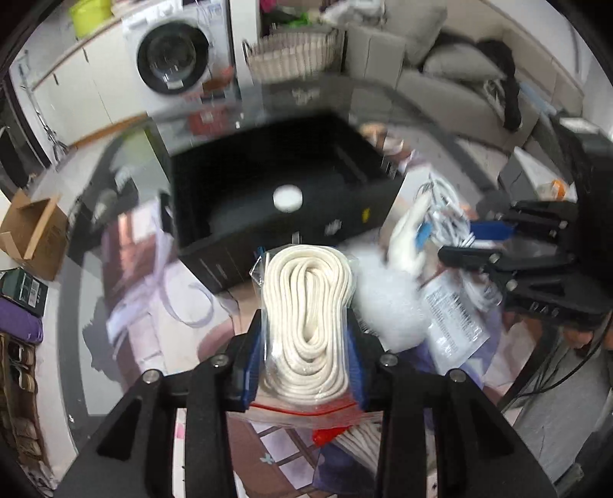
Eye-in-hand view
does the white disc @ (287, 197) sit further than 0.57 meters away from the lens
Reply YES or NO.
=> NO.
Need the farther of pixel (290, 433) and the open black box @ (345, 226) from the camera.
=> The open black box @ (345, 226).
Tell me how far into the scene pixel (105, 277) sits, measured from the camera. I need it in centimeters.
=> 19.2 centimeters.
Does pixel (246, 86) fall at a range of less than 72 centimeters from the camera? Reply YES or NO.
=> YES.
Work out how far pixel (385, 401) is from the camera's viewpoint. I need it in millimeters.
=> 63 millimeters.
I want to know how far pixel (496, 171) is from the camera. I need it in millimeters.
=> 1034 millimeters.
